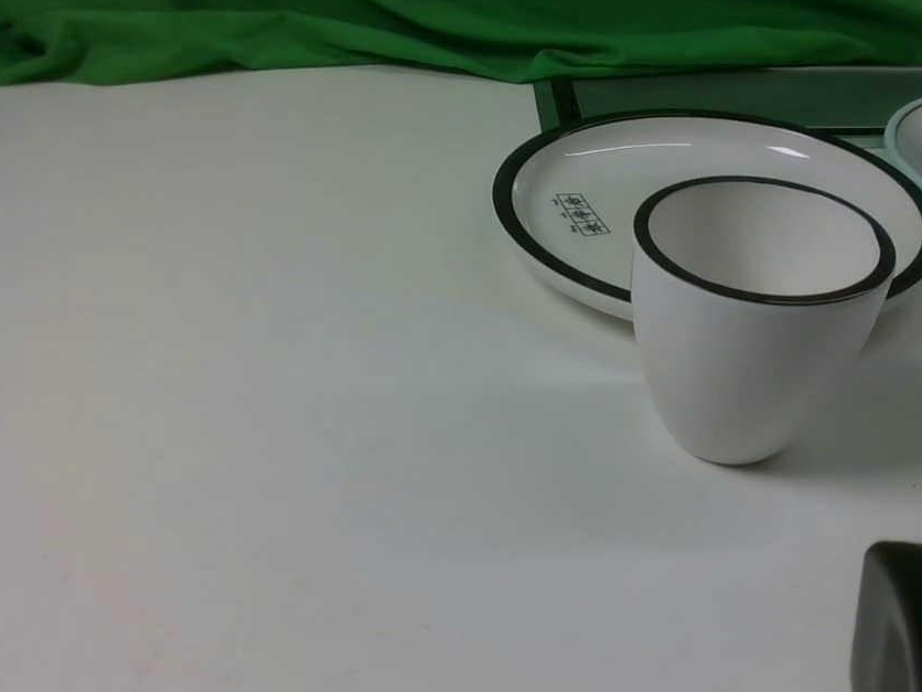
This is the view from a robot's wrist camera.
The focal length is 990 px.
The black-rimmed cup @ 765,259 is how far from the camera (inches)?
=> 13.0 in from the camera.
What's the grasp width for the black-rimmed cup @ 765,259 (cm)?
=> 6.8 cm wide.
